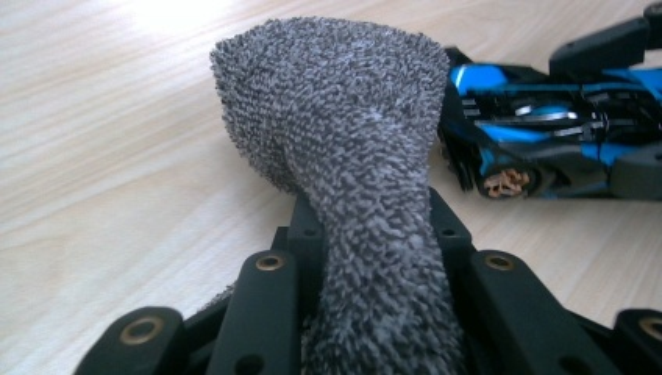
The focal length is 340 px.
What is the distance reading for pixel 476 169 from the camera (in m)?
0.147

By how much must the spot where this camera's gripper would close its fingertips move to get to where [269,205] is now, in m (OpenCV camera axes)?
(-0.036, 0.000, 0.031)

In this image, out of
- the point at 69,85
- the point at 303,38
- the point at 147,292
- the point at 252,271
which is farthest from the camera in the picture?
the point at 69,85

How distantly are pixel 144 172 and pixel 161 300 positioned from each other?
53 millimetres

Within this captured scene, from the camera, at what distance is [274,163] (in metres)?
0.100

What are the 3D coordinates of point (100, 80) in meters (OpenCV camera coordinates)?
(-0.107, -0.050, 0.156)

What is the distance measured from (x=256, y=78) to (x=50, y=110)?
0.111 metres

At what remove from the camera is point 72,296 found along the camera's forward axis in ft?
0.388

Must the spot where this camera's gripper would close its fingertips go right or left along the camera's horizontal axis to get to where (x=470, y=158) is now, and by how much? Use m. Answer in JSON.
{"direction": "right", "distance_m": 0.051}

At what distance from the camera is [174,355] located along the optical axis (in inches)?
2.19

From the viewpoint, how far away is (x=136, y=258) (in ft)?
0.416

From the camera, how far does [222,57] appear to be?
0.105 m

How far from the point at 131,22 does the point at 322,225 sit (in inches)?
6.52

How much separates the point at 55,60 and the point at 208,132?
8.0 centimetres

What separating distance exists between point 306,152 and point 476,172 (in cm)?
9.3

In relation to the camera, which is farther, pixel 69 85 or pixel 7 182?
pixel 69 85

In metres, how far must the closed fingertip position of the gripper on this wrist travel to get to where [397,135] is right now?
0.036

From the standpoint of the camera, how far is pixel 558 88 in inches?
5.75

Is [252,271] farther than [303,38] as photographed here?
No

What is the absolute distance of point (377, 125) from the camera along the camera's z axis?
0.276 feet

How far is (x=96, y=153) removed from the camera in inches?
5.54

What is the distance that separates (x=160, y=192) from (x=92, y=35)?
94 mm

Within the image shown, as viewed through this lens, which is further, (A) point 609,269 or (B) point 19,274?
(A) point 609,269

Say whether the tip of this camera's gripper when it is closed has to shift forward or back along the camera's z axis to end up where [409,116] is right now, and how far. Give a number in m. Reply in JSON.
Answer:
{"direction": "back", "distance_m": 0.019}

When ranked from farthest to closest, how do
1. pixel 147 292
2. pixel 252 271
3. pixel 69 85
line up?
pixel 69 85, pixel 147 292, pixel 252 271

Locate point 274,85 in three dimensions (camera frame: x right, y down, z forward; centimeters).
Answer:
(-1.6, -2.9, 9.4)

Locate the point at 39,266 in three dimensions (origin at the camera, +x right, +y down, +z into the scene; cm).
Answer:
(-10.4, 2.8, 12.0)
